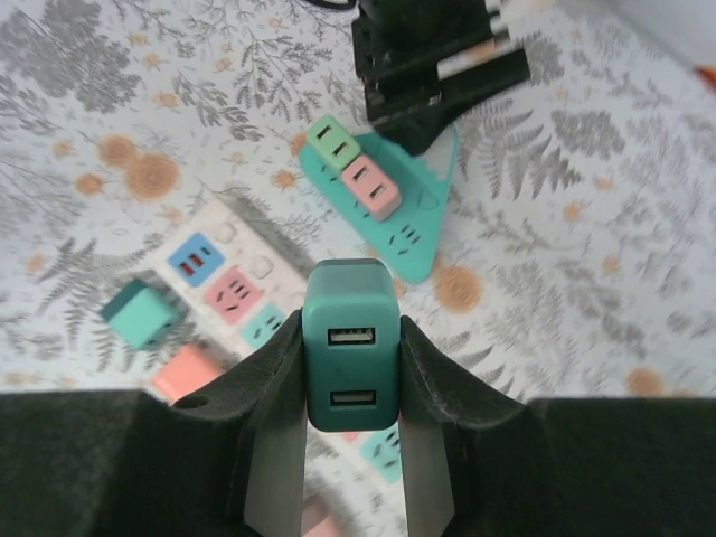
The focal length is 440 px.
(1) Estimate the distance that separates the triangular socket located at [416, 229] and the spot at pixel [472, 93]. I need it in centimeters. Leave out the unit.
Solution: 12.1
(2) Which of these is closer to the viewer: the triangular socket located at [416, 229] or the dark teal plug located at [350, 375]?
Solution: dark teal plug
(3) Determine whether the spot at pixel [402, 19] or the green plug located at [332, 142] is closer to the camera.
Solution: spot at pixel [402, 19]
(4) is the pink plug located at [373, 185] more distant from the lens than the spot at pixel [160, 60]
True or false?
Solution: False
